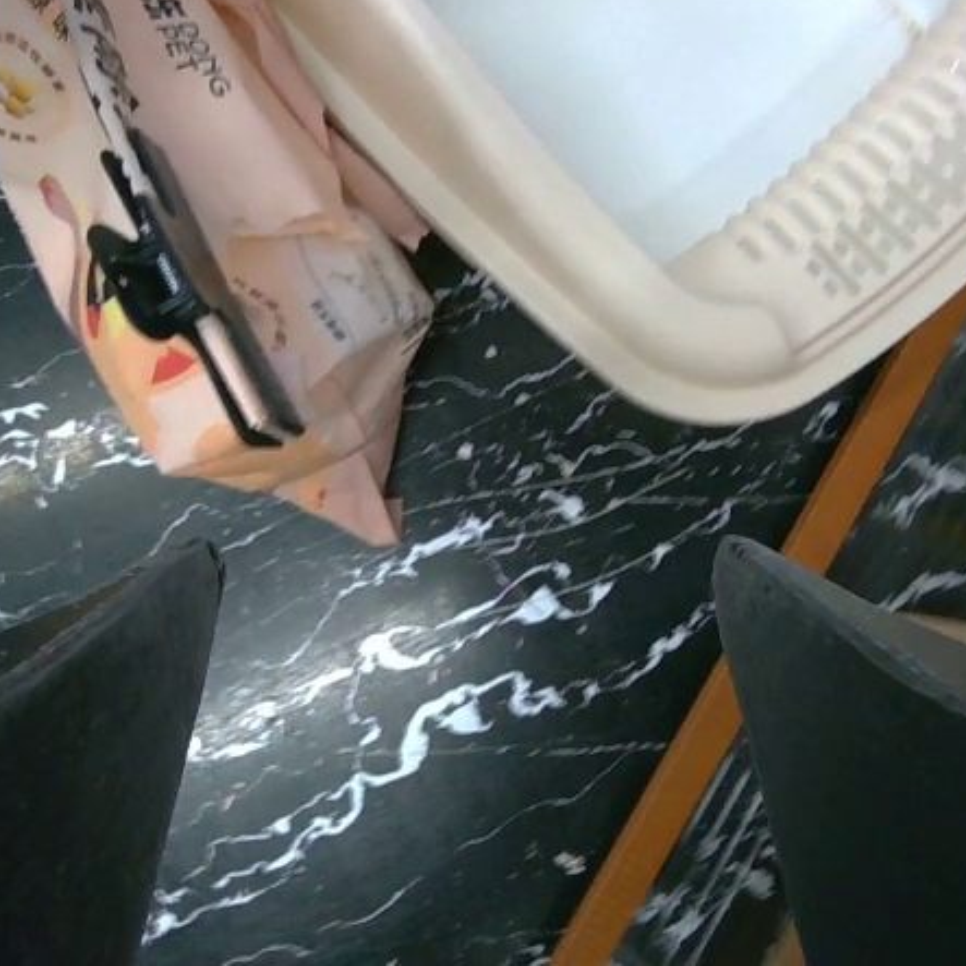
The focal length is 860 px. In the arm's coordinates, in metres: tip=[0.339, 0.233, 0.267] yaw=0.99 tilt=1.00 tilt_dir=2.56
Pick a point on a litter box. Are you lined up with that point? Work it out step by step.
Litter box: at (729, 147)
Spot straight below the gripper: (478, 561)
Gap right in the image ≈ 0.123 m
Gap up in the image ≈ 0.198 m
Image right, in the arm's axes = (cos(yaw), sin(yaw)) = (cos(0.99), sin(0.99)) = (0.549, 0.836)
Image up, in the arm's axes = (-sin(yaw), cos(yaw)) = (-0.836, 0.549)
Move = gap right * image right + gap up * image up = 0.123 * (0.549, 0.836) + 0.198 * (-0.836, 0.549) = (-0.098, 0.212) m
Target = tip + move = (0.339, 0.233) + (-0.098, 0.212) = (0.241, 0.445) m
Length of the move = sqrt((-0.098)^2 + 0.212^2) = 0.234 m
Lined up (within 0.02 m)? 0.234 >= 0.02, so no
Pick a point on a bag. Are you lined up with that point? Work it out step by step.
Bag: at (206, 121)
Spot straight below the gripper: (478, 561)
Gap right in the image ≈ -0.084 m
Gap up in the image ≈ 0.139 m
Image right, in the arm's axes = (cos(yaw), sin(yaw)) = (cos(0.99), sin(0.99)) = (0.549, 0.836)
Image up, in the arm's axes = (-sin(yaw), cos(yaw)) = (-0.836, 0.549)
Move = gap right * image right + gap up * image up = -0.084 * (0.549, 0.836) + 0.139 * (-0.836, 0.549) = (-0.162, 0.006) m
Target = tip + move = (0.339, 0.233) + (-0.162, 0.006) = (0.177, 0.239) m
Length of the move = sqrt((-0.162)^2 + 0.006^2) = 0.162 m
Lined up (within 0.02 m)? 0.162 >= 0.02, so no
